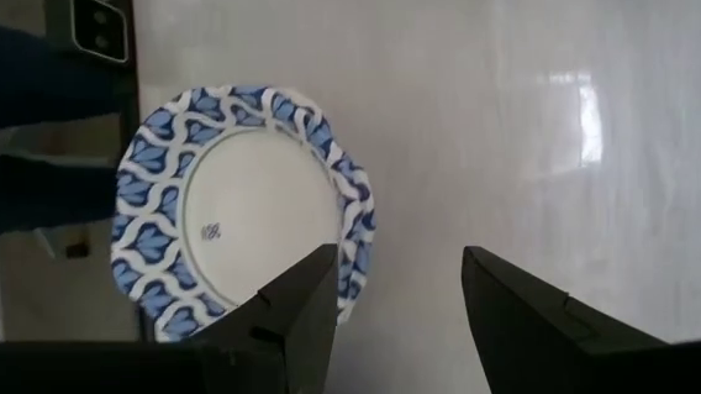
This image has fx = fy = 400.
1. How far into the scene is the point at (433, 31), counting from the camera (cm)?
approx. 28.2 cm
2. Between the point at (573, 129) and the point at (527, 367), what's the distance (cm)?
approx. 23.0 cm
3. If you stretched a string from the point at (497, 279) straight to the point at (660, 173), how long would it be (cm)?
approx. 22.9 cm
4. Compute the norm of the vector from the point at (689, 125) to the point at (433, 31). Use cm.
approx. 17.2 cm
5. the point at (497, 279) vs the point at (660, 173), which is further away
the point at (660, 173)
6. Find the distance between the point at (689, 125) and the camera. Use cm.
approx. 23.6 cm
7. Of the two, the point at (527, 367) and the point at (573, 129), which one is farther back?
the point at (573, 129)
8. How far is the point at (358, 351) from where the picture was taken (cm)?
approx. 30.2 cm
